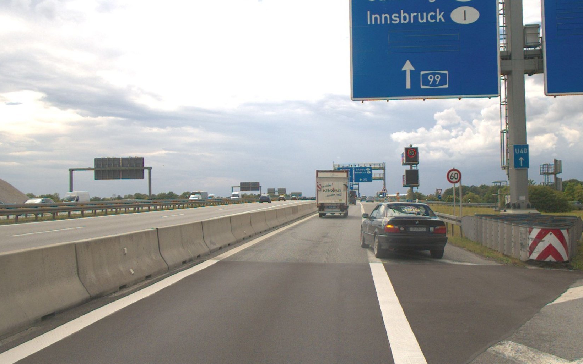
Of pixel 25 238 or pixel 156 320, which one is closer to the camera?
pixel 156 320

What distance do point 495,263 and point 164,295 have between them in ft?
25.5

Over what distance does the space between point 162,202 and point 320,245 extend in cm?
4111

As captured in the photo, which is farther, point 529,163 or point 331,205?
point 331,205

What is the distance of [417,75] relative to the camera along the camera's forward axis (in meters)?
22.3

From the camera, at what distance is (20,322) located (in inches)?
251

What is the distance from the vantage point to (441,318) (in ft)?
23.2

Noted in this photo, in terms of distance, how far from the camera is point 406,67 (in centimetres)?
2235

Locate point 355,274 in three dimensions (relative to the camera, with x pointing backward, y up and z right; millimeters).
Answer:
(-11082, -1715, 1236)

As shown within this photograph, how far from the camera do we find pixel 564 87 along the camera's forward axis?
21.9 meters

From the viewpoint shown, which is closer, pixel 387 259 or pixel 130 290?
pixel 130 290

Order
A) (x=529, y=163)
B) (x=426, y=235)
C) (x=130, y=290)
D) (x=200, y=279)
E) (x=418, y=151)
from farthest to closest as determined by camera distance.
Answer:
1. (x=418, y=151)
2. (x=529, y=163)
3. (x=426, y=235)
4. (x=200, y=279)
5. (x=130, y=290)

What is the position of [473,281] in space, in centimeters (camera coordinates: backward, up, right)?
(-1032, -171, 328)

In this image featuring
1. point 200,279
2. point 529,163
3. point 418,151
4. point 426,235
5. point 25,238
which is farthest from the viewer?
point 418,151

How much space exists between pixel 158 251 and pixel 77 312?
402 centimetres

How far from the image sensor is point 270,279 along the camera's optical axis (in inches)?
412

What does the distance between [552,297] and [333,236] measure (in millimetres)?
13227

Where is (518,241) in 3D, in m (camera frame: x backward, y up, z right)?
(-13.42, -1.34, 5.36)

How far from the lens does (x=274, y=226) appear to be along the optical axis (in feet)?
87.8

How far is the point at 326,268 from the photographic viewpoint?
12.0 m

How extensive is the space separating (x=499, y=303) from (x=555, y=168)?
248 feet

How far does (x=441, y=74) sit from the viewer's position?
22232 mm

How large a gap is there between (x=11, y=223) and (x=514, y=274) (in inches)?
1058
